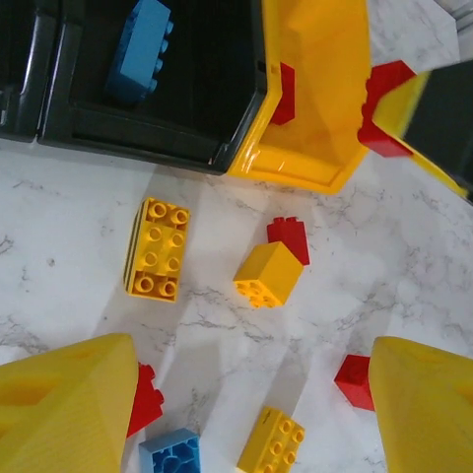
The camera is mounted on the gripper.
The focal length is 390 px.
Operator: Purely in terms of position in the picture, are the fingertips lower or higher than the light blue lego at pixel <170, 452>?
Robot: In the picture, the fingertips appear higher than the light blue lego at pixel <170, 452>.
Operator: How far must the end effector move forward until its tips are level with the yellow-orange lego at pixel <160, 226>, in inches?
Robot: About 6 in.
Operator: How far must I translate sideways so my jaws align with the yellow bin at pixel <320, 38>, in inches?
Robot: 2 in right, roughly.
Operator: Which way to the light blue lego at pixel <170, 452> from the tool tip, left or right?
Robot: From what I can see, left.
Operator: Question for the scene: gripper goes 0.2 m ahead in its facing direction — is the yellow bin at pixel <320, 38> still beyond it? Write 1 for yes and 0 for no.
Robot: 1
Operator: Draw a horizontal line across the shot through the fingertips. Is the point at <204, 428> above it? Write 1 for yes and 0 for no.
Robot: 0.
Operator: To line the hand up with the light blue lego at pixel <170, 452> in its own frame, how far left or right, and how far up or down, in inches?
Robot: The in-plane displacement from the gripper axis to the light blue lego at pixel <170, 452> amounts to 2 in left and 6 in down.
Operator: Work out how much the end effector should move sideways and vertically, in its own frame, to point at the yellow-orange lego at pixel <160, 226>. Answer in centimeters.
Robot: The in-plane displacement from the gripper axis to the yellow-orange lego at pixel <160, 226> amounts to 6 cm left and 4 cm down.
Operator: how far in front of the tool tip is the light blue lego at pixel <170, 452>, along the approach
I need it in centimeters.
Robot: About 7 cm.
